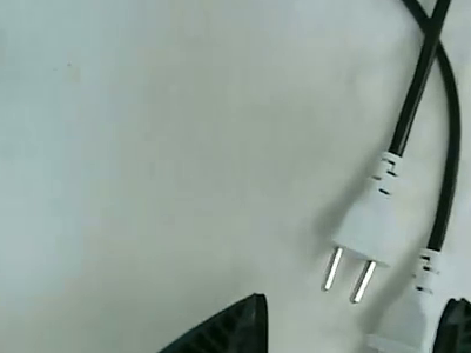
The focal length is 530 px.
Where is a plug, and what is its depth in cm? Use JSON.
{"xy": [370, 235], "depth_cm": 18.5}
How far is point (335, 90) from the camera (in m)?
0.19
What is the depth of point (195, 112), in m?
0.19
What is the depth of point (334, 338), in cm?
18.6
